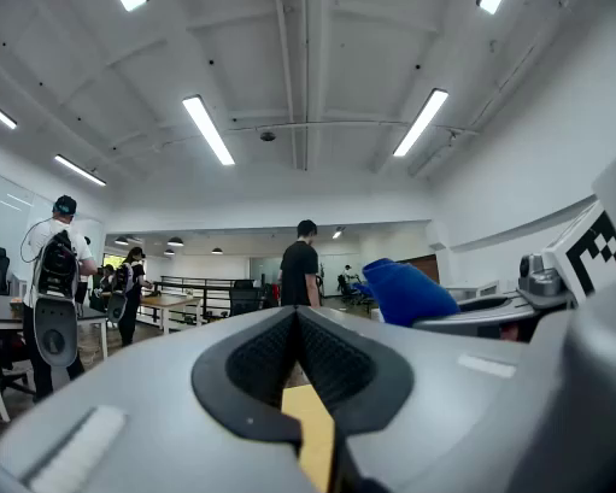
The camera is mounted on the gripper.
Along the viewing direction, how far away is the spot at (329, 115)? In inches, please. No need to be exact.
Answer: 97 inches
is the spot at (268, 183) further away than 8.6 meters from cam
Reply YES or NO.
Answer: NO
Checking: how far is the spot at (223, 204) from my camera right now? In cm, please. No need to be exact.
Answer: 352 centimeters
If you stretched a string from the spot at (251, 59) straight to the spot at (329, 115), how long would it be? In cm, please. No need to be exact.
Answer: 146 centimeters
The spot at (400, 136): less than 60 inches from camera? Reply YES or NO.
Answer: NO
